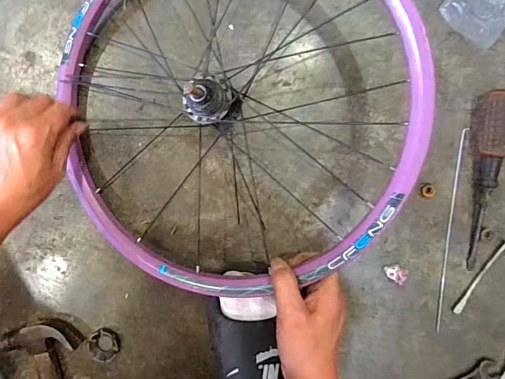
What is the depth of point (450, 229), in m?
0.45
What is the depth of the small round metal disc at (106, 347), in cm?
48.8
